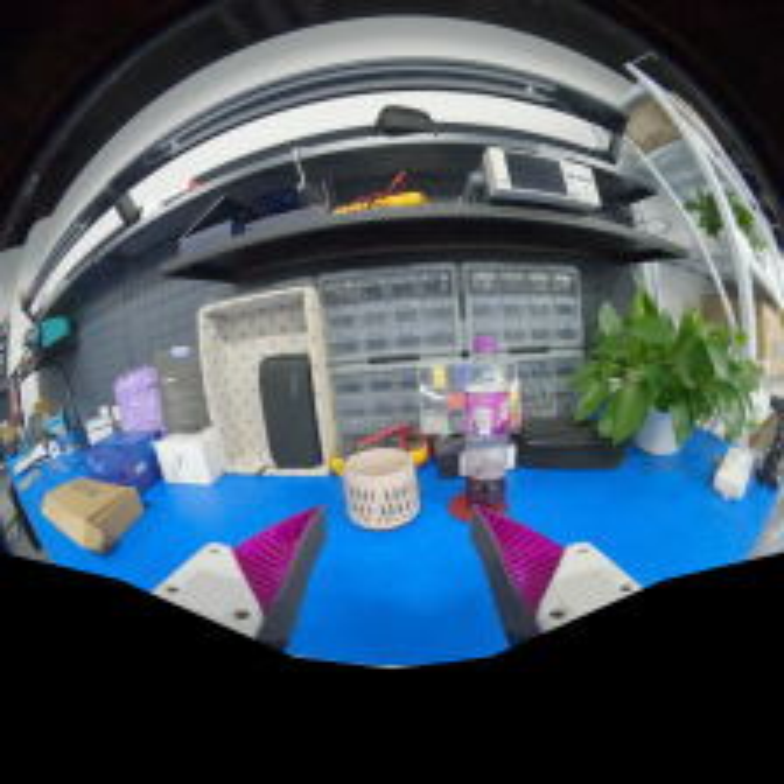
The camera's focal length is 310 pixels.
### How wide is the round woven-looking cup, so I know how far to open the claw in inches? No need to be exact. Digits only.
3

### Which is nearest the camera out of the round woven-looking cup and the dark blue box seen at <138, 460>?
round woven-looking cup

